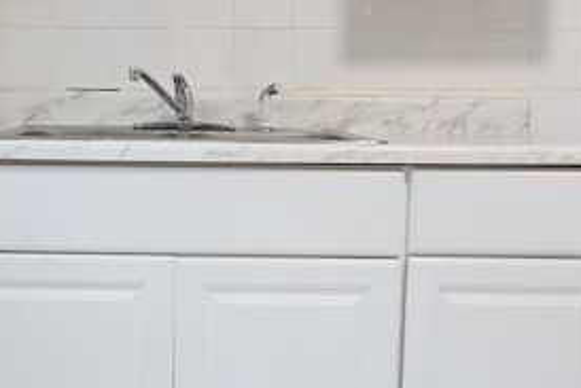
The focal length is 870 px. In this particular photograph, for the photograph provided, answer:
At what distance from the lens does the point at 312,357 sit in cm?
164

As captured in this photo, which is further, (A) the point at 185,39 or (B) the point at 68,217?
(A) the point at 185,39

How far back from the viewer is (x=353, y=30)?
7.07ft

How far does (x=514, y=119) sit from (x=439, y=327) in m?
0.72

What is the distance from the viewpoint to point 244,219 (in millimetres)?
1601

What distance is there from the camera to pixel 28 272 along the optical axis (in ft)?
5.15

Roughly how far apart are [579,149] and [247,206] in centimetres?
62

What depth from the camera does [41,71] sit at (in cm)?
209

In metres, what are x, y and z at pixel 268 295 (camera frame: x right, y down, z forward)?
(-0.04, 0.19, 1.62)

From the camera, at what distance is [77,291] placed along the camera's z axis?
5.19ft

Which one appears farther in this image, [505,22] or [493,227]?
[505,22]

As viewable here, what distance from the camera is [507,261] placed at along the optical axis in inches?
65.3

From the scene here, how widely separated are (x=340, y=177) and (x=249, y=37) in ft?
2.17

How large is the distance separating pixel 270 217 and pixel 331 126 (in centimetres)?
60

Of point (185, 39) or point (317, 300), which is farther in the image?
point (185, 39)

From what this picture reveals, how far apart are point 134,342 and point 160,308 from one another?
0.08 meters

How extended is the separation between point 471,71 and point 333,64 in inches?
13.5

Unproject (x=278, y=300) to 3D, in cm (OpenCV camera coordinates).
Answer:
(-2, 20, 162)

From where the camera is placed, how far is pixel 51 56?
6.86ft

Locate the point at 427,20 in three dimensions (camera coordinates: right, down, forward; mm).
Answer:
(334, -429, 2177)

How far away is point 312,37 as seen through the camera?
2148mm
